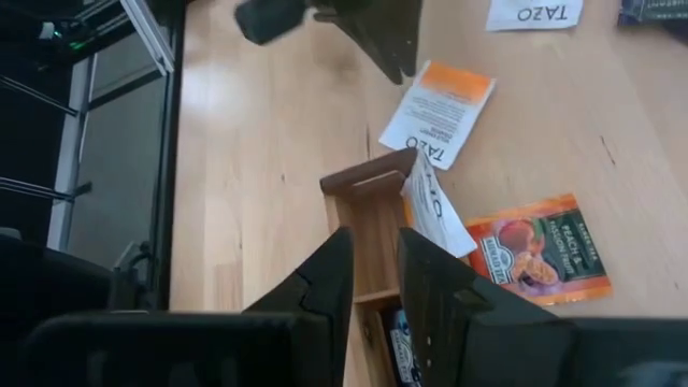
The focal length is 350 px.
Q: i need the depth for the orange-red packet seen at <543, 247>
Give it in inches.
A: 8.9 in.
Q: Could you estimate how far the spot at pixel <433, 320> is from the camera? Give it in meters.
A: 0.076 m.
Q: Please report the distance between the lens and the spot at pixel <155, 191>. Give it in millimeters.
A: 396 mm.
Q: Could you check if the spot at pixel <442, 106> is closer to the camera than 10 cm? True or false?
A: False.
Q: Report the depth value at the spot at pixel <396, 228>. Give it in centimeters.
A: 26.5 cm.
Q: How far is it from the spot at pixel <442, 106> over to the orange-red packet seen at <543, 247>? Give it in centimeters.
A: 12.9 cm.
